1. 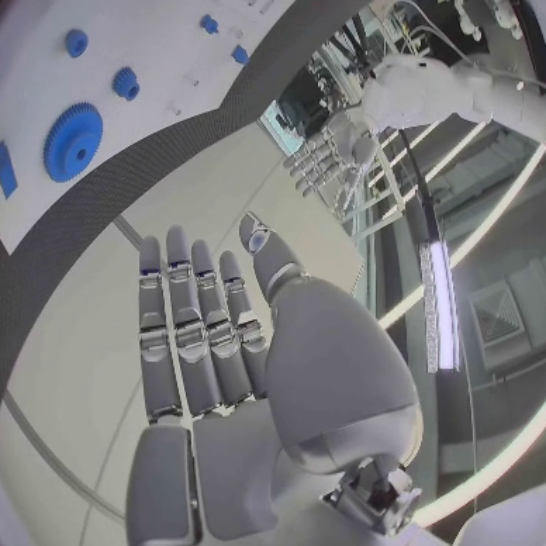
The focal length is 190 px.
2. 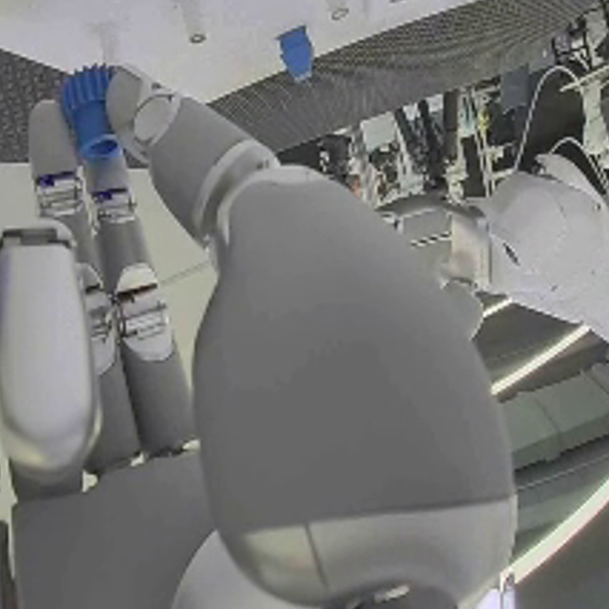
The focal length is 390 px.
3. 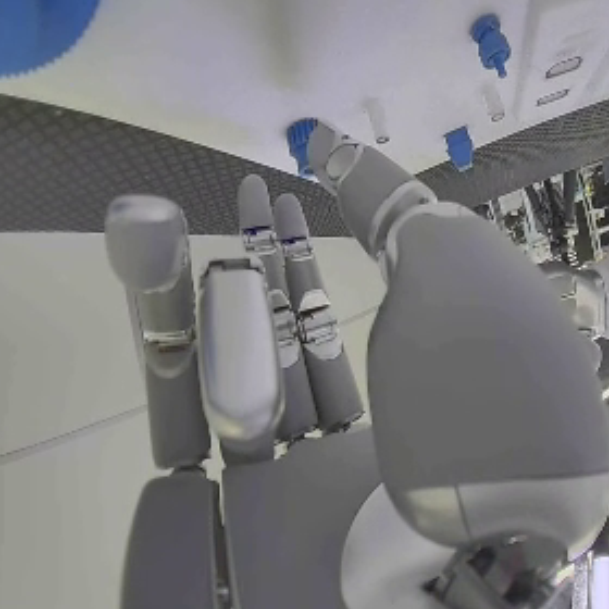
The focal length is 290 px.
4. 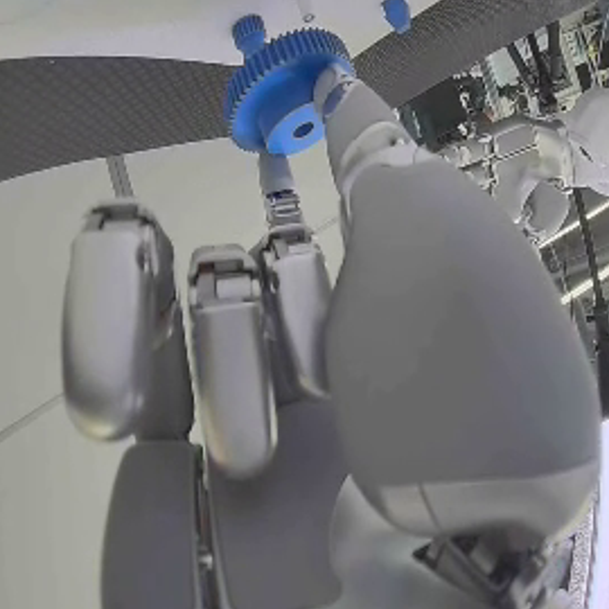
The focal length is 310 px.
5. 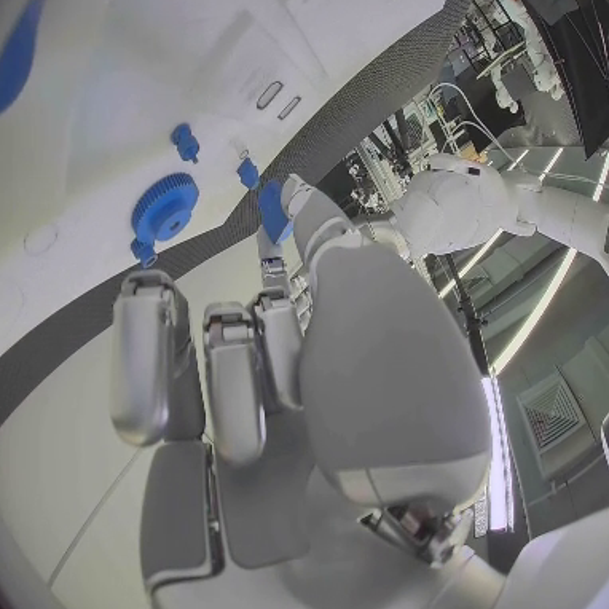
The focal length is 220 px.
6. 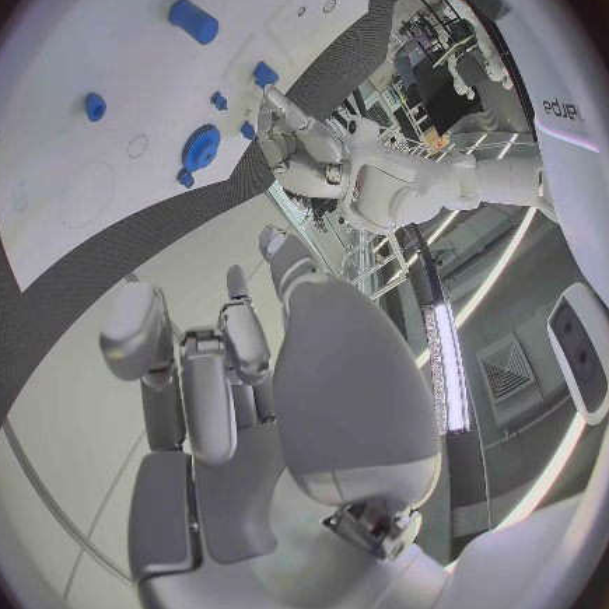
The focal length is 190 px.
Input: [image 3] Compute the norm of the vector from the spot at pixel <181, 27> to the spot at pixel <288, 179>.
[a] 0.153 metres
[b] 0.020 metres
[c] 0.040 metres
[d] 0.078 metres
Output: a
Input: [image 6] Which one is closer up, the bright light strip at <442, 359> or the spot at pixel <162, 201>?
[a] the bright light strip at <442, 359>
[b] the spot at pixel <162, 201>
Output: b
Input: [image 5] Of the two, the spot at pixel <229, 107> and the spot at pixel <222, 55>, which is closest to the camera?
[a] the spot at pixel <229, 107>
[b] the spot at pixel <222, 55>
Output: b
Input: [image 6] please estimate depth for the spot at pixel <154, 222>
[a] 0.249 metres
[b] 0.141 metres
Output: a
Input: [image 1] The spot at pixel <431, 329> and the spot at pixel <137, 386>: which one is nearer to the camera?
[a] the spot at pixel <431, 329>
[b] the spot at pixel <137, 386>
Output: a
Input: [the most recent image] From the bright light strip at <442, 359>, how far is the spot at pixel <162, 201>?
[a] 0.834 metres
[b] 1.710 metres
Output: a
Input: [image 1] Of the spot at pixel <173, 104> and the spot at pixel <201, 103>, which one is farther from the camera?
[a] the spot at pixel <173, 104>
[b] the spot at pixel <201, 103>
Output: b
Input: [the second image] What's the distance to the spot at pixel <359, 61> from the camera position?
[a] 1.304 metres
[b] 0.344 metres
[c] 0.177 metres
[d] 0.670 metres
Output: b
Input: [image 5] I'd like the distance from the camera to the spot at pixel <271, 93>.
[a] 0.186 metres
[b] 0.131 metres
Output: b
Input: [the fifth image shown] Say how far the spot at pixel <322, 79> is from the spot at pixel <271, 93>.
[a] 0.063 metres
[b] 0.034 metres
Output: a
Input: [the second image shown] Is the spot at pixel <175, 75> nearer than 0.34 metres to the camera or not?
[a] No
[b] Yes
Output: b
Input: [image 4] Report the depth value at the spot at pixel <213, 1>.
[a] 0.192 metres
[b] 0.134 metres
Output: b
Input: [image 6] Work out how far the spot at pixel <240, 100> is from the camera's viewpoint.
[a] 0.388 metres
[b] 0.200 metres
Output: b
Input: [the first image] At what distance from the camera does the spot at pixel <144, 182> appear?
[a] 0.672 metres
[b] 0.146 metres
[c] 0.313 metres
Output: c
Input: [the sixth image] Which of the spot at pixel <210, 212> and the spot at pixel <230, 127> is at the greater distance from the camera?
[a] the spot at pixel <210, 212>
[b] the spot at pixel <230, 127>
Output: a
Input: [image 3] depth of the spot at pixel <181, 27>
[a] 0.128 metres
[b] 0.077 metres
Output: b
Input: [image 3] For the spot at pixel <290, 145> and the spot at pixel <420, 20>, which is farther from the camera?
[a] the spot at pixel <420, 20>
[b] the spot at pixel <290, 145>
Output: b
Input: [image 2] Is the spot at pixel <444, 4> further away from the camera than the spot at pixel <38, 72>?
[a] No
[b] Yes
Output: b
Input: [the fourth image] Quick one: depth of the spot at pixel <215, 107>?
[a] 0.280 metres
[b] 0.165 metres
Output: a
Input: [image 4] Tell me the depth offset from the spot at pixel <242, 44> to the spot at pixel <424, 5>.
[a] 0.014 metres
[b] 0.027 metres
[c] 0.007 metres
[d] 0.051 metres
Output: d
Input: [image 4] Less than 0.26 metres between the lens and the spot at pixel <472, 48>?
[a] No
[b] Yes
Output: a
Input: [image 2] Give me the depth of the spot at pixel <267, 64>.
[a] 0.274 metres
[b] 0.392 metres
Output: a
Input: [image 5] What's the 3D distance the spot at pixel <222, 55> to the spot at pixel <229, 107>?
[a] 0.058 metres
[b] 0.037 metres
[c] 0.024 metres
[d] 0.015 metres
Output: b
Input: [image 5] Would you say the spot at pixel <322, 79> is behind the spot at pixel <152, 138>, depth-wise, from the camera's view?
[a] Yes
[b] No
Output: a
